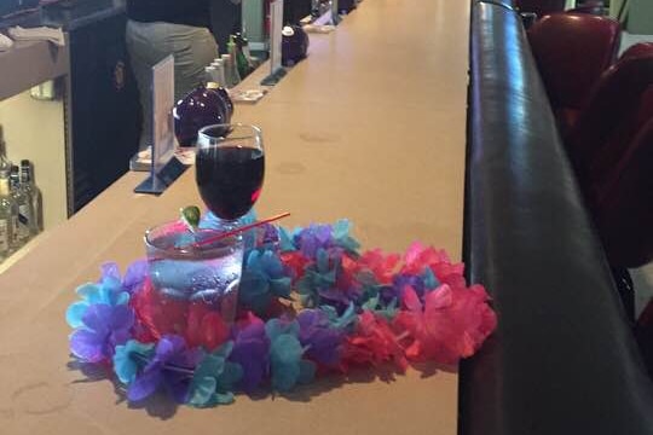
How long is the white paper near column 162, row 114 please? Answer in cm. Format: JSON Answer: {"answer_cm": 15}
Can the hand, opened 10 centimetres, get around the blue drink near column 196, row 267? Format: JSON Answer: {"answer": true}
Judging by the image, how wide do you think the wine glass near column 230, row 170 is? Answer in cm. Format: JSON Answer: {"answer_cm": 7}
Which is closer to the camera if you compare the white paper near column 162, row 114 and the wine glass near column 230, row 170? Format: JSON Answer: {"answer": "wine glass"}
